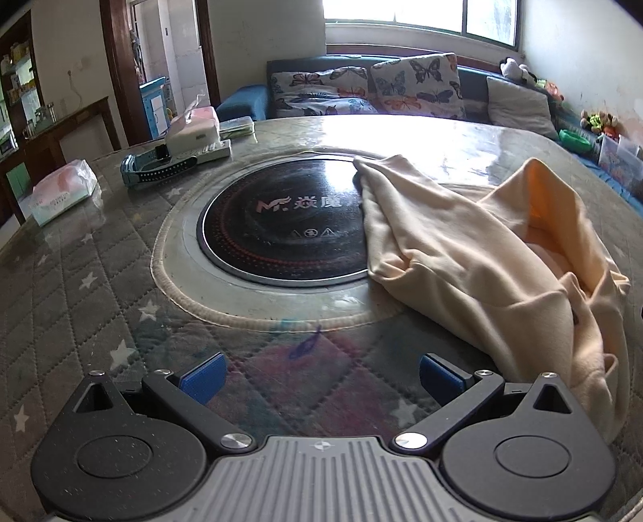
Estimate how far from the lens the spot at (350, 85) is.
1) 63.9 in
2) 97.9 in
1
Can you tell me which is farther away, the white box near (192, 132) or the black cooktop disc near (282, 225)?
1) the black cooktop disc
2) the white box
2
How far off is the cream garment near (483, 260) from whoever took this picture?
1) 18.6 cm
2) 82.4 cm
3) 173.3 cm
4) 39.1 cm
1
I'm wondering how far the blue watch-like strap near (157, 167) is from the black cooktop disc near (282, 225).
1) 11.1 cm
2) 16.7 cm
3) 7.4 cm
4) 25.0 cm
4
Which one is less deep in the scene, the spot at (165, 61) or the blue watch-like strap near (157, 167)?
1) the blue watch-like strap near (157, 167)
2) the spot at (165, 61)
1
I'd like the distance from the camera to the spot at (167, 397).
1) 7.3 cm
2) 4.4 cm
1
